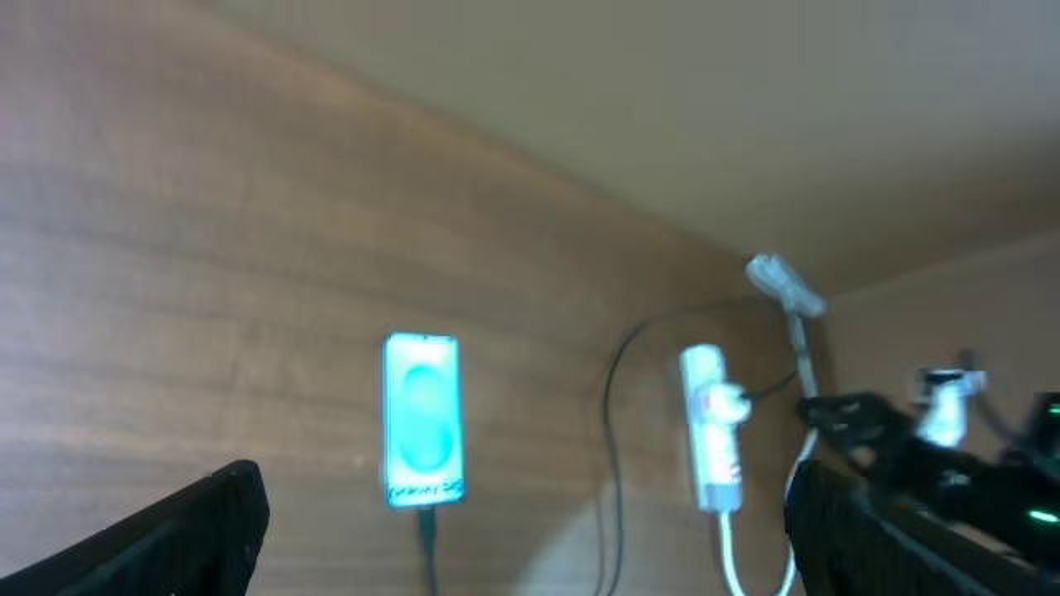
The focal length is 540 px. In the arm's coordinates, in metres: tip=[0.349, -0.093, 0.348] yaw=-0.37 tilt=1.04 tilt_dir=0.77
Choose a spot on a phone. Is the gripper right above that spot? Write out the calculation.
Phone: at (421, 356)
Going straight down, the gripper lands at: (223, 532)
Gap right in the picture ~ 0.126 m
Gap up in the picture ~ 0.150 m
Picture right, in the arm's axes = (cos(yaw), sin(yaw)) = (cos(-0.37), sin(-0.37)) = (0.932, -0.362)
Picture up, in the arm's axes = (-sin(yaw), cos(yaw)) = (0.362, 0.932)
Move = gap right * picture right + gap up * picture up = 0.126 * (0.932, -0.362) + 0.150 * (0.362, 0.932) = (0.172, 0.094) m
New position = tip + move = (0.349, -0.093) + (0.172, 0.094) = (0.521, 0.001) m
Length of the move = sqrt(0.172**2 + 0.094**2) = 0.196 m
Lined up (within 0.02 m)? 0.196 >= 0.02, so no
